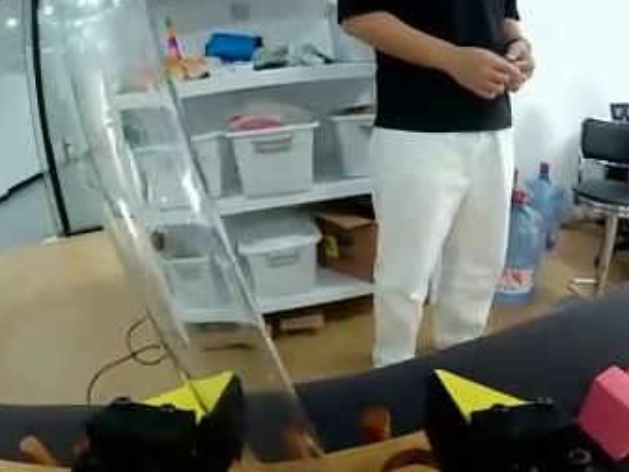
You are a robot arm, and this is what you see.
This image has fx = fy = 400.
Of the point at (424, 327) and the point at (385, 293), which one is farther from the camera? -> the point at (424, 327)
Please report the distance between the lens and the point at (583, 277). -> 5.3ft
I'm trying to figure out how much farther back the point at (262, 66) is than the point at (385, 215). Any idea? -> 1.1ft
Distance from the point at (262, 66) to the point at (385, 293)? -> 2.8ft
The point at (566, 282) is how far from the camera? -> 5.3ft
